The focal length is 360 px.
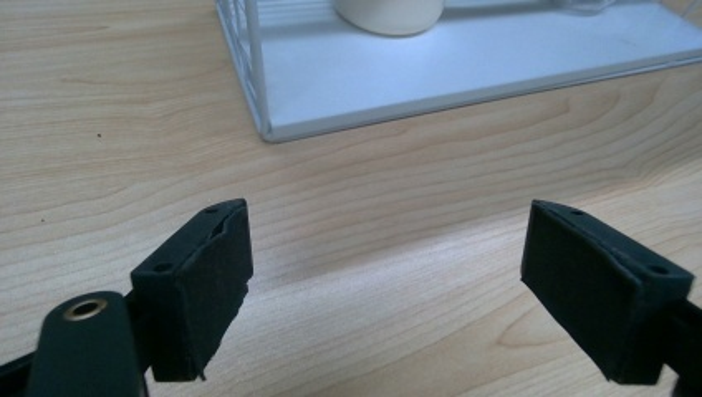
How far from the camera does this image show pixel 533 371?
148 millimetres

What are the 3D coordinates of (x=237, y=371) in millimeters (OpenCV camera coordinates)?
(-44, 66, 137)

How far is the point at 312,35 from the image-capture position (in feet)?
0.81

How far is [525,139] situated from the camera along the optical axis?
233 mm

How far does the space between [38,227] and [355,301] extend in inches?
5.80

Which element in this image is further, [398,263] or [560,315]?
[398,263]

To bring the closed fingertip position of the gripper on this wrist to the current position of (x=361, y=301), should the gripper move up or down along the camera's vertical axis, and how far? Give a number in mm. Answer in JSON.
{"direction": "down", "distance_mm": 38}

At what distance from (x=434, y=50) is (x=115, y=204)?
0.720 ft

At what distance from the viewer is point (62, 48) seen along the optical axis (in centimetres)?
23.6

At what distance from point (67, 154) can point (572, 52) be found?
0.34 metres

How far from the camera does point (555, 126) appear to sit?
9.57 inches

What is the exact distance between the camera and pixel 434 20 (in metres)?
0.26

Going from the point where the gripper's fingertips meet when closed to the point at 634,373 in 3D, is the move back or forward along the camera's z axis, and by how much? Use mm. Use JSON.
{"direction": "back", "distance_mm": 47}

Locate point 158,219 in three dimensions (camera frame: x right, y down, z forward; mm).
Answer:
(-92, 10, 171)

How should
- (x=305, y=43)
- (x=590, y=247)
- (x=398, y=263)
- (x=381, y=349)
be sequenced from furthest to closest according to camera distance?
(x=305, y=43), (x=398, y=263), (x=381, y=349), (x=590, y=247)

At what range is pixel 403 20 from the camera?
246mm

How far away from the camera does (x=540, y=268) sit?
90mm

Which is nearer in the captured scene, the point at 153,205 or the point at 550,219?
the point at 550,219

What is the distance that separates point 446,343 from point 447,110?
153mm

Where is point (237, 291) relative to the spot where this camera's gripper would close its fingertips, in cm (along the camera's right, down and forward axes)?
(-3.8, 1.6, -2.4)

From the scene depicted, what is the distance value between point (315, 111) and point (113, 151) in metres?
0.11

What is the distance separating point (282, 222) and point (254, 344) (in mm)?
58

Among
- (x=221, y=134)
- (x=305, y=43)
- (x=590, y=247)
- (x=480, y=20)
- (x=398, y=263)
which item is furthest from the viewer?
(x=480, y=20)

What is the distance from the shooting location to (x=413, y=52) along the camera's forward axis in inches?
9.83

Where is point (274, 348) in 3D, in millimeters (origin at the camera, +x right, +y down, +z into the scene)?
(-31, 60, 143)

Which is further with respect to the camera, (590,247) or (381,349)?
(381,349)

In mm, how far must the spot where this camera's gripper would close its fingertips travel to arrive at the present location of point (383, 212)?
74
